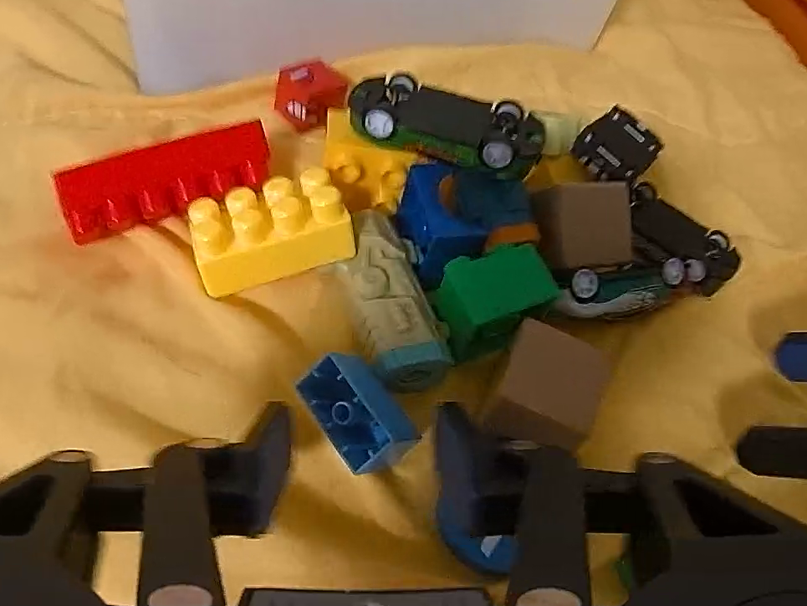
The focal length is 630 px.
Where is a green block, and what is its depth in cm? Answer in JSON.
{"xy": [486, 295], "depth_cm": 17.4}
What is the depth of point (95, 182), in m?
0.179
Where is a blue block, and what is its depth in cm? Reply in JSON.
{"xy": [365, 423], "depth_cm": 16.0}
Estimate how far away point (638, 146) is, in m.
0.237
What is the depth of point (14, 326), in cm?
17.0
